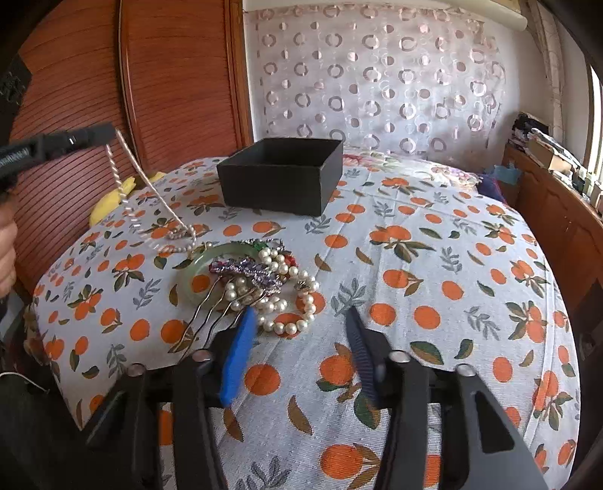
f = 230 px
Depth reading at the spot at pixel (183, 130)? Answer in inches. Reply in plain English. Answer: The depth is 35.5 in.
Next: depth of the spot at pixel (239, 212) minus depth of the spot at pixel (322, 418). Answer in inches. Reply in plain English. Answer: The spot at pixel (239, 212) is farther by 6.5 in.
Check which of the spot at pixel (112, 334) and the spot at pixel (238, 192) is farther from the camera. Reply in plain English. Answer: It's the spot at pixel (238, 192).
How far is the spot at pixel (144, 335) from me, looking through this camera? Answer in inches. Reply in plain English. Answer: Around 5.6 in.
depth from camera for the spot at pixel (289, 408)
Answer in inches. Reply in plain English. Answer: 4.2 in, roughly.
